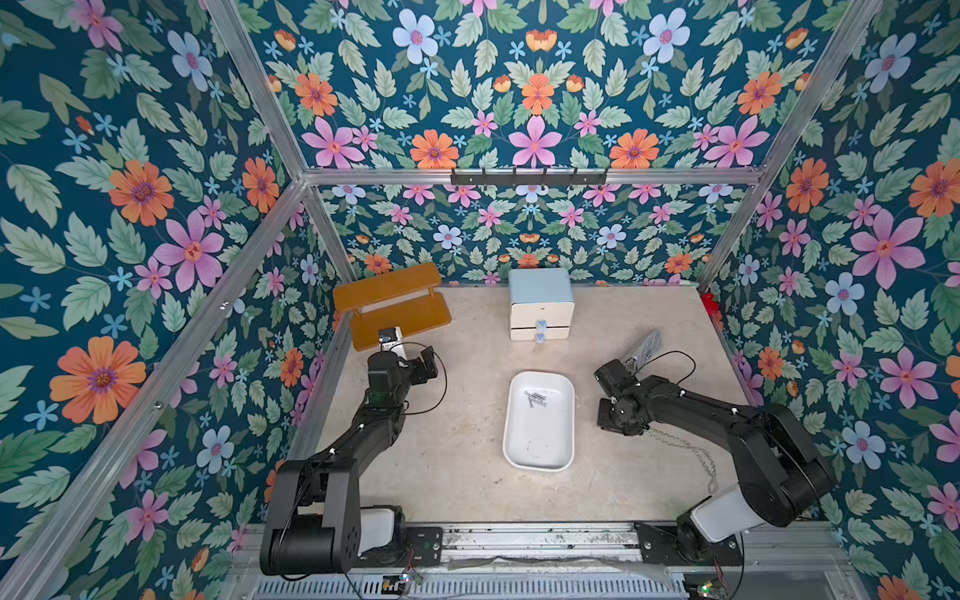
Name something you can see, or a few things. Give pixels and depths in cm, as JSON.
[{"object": "black hook rail", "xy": [484, 178], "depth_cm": 93.3}, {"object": "orange wooden shelf", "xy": [432, 311], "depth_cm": 116.1}, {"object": "red strawberry toy", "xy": [711, 306], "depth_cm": 118.2}]
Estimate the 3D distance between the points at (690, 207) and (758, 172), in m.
0.171
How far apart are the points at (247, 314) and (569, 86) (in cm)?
86.0
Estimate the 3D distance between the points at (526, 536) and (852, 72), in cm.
114.9
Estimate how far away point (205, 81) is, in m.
0.678
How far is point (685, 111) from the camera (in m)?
0.844
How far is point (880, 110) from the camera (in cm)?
67.0
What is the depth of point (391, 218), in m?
1.067
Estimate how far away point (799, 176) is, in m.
0.858
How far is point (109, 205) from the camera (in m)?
0.523
